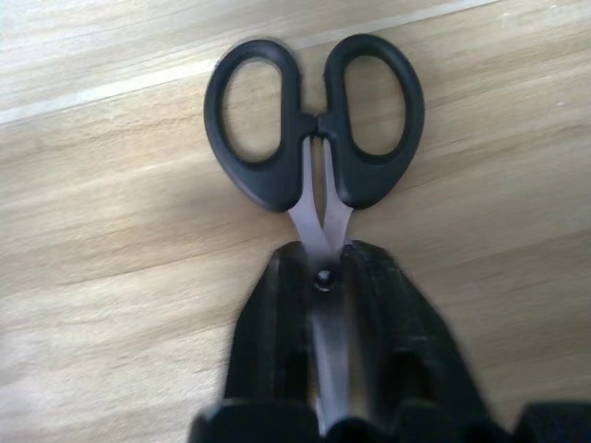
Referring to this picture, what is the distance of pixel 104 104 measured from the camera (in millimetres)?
121

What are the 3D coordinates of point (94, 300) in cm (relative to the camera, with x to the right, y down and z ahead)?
(-6.4, 2.4, 11.5)

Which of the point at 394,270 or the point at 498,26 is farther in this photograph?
the point at 498,26

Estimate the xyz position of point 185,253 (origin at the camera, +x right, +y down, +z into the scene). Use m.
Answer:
(-0.035, 0.009, 0.115)

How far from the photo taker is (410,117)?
11.3cm

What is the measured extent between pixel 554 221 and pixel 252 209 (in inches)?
3.74

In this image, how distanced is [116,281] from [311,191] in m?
0.068

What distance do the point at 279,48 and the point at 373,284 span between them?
0.267 feet

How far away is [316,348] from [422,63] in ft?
0.318

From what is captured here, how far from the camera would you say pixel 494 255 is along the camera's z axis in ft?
0.368

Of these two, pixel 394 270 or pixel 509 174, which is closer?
pixel 394 270

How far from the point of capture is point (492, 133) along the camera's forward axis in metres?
0.117

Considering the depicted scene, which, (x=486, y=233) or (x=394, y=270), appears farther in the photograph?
(x=486, y=233)

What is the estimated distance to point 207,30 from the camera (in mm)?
122

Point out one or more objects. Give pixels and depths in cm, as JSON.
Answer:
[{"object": "small black scissors", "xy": [315, 119], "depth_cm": 11.0}]

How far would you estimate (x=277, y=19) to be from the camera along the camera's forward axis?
0.121 m

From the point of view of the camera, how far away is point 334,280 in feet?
0.326

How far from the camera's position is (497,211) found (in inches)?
4.49
